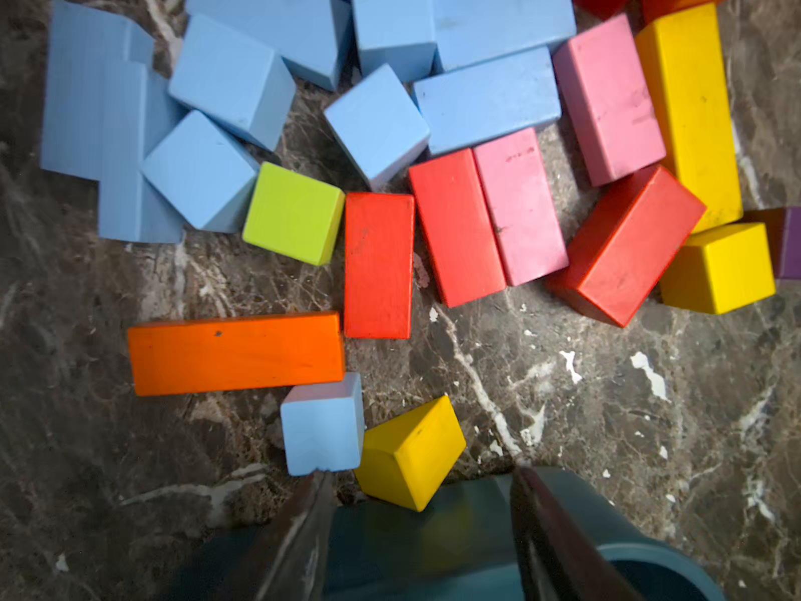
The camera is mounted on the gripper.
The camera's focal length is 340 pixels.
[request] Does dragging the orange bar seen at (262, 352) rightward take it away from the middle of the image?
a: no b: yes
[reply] a
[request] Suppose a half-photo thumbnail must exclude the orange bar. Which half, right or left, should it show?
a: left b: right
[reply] b
